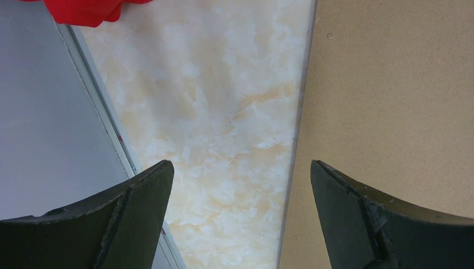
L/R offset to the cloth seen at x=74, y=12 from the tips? 114mm to the left to line up with the cloth.
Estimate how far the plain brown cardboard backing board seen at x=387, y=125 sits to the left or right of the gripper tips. Should be 125mm to the right.
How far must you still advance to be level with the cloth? That'd be 87mm.
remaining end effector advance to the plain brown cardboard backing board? Around 56mm forward.
